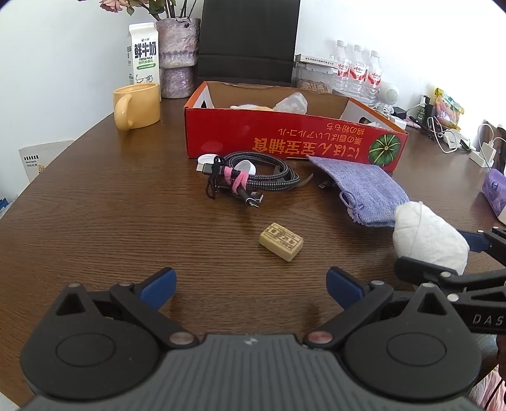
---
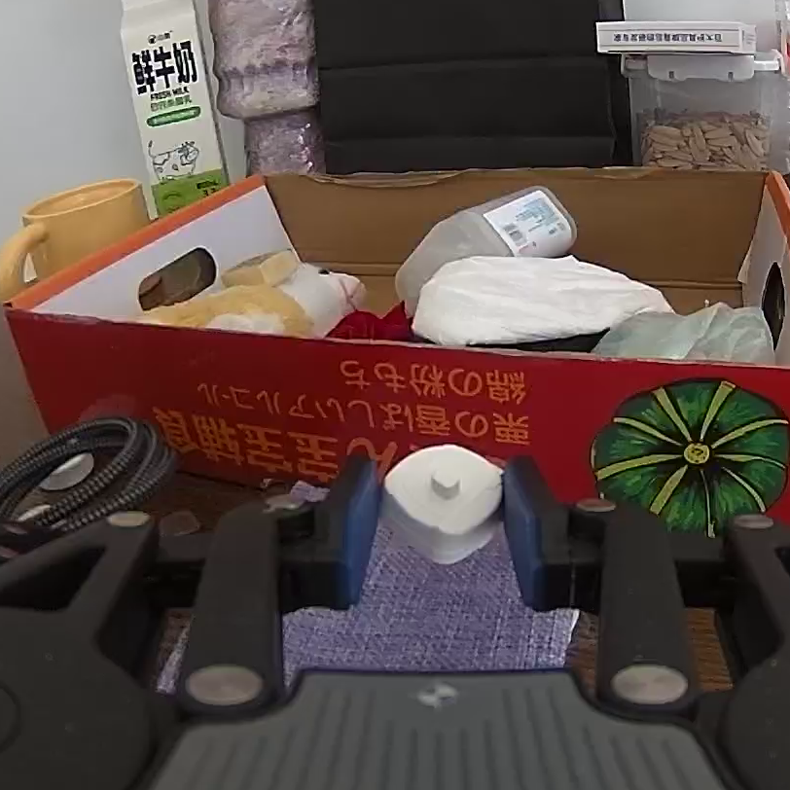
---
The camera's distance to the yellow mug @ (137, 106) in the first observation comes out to 365 mm.
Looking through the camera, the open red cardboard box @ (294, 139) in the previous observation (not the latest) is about 293 mm away.
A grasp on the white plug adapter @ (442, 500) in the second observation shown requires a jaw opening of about 19 mm.
